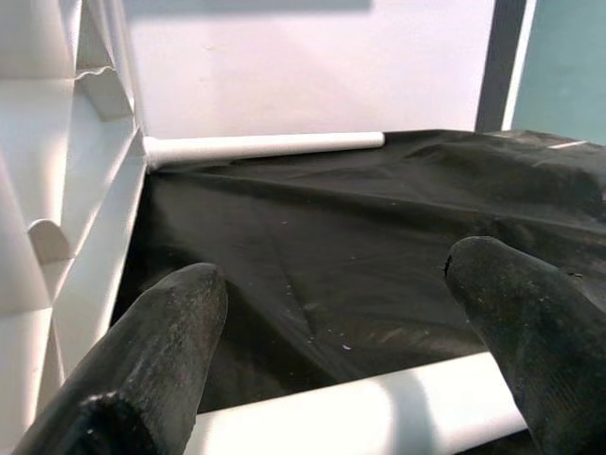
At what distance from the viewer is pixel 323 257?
0.325 metres

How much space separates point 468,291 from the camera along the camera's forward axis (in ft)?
0.302

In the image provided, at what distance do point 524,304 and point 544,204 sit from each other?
39.0 centimetres

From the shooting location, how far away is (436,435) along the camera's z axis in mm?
144

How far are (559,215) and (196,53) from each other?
58.3cm

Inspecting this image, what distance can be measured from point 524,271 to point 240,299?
0.690 ft

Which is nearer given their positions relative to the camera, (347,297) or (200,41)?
(347,297)

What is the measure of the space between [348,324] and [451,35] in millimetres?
797

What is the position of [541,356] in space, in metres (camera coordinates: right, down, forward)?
(0.042, 0.023, 0.068)

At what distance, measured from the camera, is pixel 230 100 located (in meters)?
0.688

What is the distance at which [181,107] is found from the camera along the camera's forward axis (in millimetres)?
668

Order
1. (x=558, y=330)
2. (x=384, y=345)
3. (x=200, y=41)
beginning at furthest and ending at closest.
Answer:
(x=200, y=41) > (x=384, y=345) > (x=558, y=330)

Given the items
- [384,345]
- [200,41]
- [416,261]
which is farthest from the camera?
[200,41]

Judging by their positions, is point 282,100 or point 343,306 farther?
point 282,100

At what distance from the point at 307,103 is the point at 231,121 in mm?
149

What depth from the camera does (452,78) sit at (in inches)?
33.58

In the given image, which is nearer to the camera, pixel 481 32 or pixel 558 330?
pixel 558 330

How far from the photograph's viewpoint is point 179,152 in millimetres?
618

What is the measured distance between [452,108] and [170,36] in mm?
612

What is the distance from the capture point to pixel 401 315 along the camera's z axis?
0.249 m

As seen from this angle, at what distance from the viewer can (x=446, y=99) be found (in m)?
0.865

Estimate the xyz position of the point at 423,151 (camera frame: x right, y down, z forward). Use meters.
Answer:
(0.185, -0.119, 0.614)

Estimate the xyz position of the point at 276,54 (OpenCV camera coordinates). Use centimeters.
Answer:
(-5.6, -30.6, 68.4)
